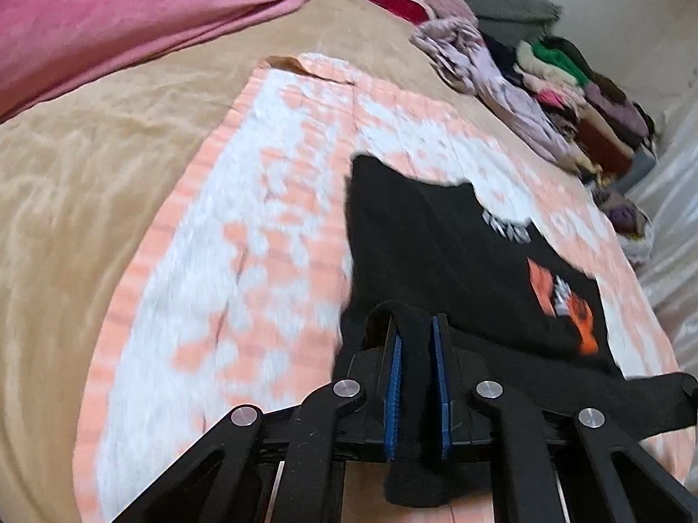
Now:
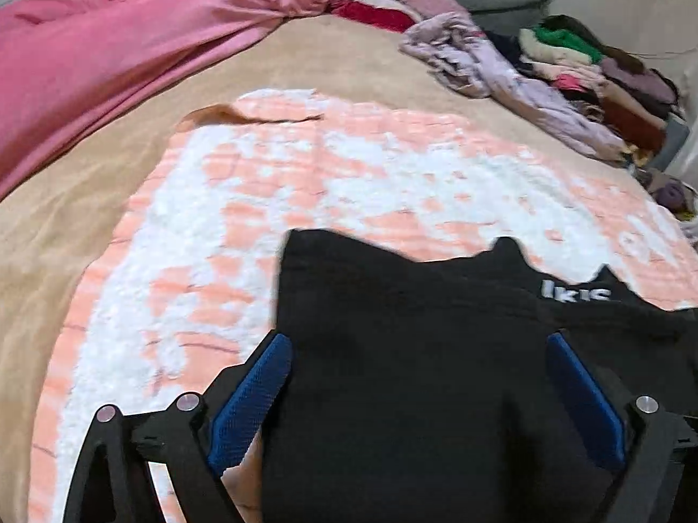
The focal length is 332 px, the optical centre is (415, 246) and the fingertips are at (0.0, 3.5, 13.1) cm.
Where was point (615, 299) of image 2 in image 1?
[533, 241]
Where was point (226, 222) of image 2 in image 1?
[303, 131]
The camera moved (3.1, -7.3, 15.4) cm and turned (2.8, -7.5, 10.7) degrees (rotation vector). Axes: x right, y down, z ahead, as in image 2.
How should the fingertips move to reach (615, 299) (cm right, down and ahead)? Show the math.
Same point in image 1: (533, 241)
Lens distortion: too large to triangulate
Depth ≈ 27.1 cm
Right of the camera ≈ 19.0 cm
Down from the camera ≈ 5.1 cm
Offset = (right, down, depth) − fingertips = (19.0, 5.1, 27.1) − (0.0, 3.5, 13.1) = (19.0, 1.6, 14.0) cm
Between the fingers? no
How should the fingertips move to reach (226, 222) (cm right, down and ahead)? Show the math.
Same point in image 1: (303, 131)
Lens distortion: large, but it mostly cancels out here
Corrected for the turn = (303, 131) rotated by (-2.8, 7.5, -10.7) degrees = (334, 170)
Shift in x = 334 − 226 = 108 px
Pixels from centre = 334 − 415 = -81 px
Depth = (focal length × move right − pixels from centre × move ahead) / shift = (332 × 3.1 − (-81) × 15.4) / 108 = (1029.2 − (-1247.4)) / 108 = 2276.6 / 108 = 21.1 cm
Right of the camera ≈ -13.6 cm
Down from the camera ≈ -1.7 cm
Offset = (right, down, depth) − fingertips = (-13.6, -1.7, 21.1) − (0.0, 3.5, 13.1) = (-13.6, -5.2, 8.0) cm
Between the fingers? no
